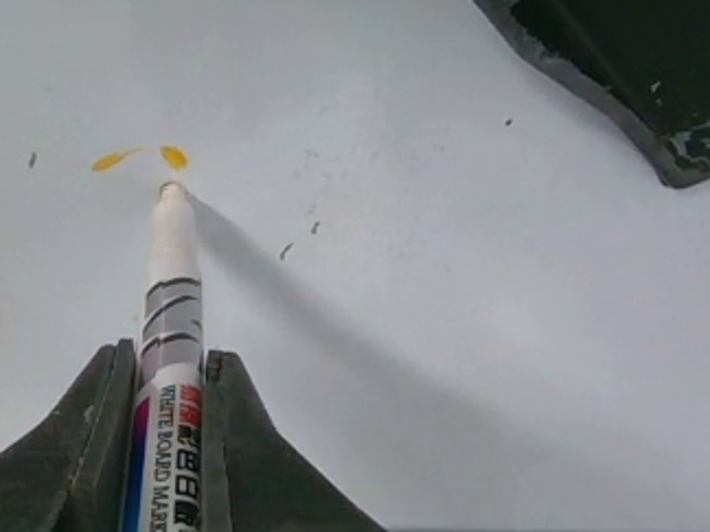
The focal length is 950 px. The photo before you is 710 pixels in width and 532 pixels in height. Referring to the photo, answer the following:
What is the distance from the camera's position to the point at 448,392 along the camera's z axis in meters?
0.21

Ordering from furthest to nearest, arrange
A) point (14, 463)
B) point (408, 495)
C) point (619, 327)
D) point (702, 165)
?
1. point (408, 495)
2. point (619, 327)
3. point (702, 165)
4. point (14, 463)

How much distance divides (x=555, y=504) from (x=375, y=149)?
0.337 ft

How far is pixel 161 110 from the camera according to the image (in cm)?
16.7

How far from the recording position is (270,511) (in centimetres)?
8.2

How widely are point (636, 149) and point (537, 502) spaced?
90mm

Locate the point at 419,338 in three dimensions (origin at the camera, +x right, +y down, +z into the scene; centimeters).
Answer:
(1.2, 1.5, 20.0)

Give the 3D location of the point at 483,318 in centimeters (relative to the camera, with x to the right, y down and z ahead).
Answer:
(2.5, 1.0, 19.8)

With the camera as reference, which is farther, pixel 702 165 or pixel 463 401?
pixel 463 401

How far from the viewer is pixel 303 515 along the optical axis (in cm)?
8.2

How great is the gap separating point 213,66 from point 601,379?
10.6cm

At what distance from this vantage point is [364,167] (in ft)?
0.58

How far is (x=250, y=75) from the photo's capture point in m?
0.17

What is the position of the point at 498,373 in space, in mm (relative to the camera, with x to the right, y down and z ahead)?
(29, 22, 206)

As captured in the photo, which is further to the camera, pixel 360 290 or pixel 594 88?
pixel 360 290

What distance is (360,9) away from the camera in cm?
16.0

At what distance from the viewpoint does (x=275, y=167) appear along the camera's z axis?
0.575 feet

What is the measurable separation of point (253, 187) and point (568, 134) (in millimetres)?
57

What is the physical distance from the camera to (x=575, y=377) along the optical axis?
0.684 feet

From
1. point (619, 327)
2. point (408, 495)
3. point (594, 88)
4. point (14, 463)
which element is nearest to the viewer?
point (14, 463)

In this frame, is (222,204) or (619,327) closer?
(222,204)

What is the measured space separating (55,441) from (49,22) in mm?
87

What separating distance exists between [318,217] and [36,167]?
54 millimetres
